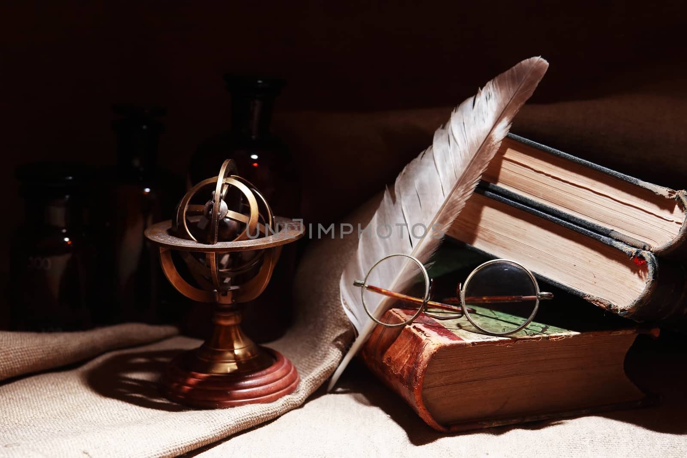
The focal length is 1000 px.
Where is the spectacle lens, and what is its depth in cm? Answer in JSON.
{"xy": [501, 297], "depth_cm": 58.6}
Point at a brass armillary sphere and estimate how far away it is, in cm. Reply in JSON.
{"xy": [226, 281], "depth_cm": 59.0}
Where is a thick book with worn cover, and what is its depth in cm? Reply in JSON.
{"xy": [501, 371], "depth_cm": 57.3}
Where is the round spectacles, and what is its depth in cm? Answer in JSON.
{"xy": [475, 301], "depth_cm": 58.9}
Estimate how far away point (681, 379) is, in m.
0.642
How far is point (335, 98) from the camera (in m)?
0.766
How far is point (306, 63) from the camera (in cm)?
75.9
